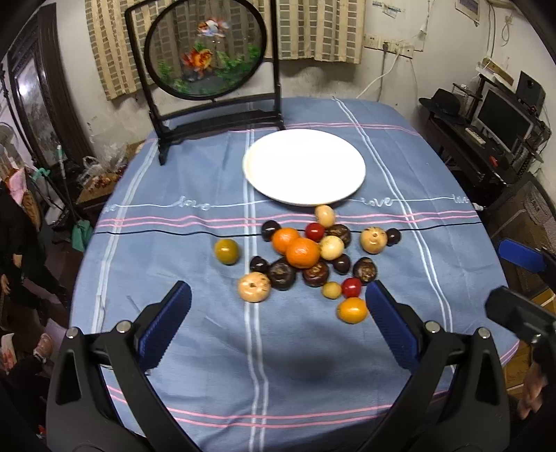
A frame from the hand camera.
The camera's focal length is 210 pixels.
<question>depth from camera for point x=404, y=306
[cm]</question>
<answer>7.9 centimetres or so.</answer>
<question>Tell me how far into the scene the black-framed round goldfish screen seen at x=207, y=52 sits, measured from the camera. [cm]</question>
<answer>Looks like 37.1 centimetres.</answer>
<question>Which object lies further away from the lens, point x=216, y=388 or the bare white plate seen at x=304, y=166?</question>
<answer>Looks like the bare white plate seen at x=304, y=166.</answer>
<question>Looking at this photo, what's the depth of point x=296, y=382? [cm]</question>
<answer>Roughly 21.7 centimetres from the viewpoint.</answer>
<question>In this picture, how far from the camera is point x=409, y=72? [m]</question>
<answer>About 0.892 metres from the camera.</answer>
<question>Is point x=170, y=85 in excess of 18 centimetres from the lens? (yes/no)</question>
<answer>yes</answer>
